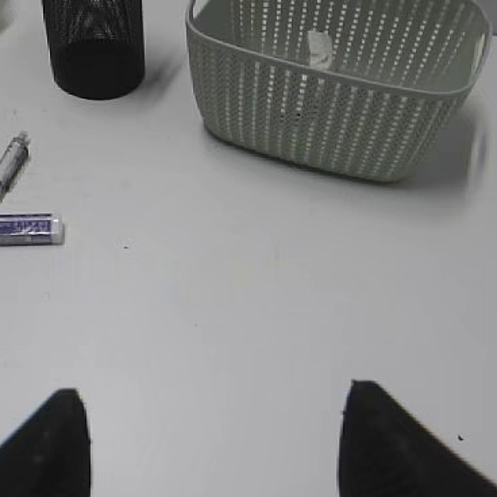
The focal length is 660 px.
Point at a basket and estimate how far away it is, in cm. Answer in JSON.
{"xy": [338, 87], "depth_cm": 42.7}
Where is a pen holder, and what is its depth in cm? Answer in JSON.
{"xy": [95, 34], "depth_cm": 50.0}
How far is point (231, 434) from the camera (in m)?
0.36
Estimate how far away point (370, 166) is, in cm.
47.6
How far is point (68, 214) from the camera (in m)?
0.46
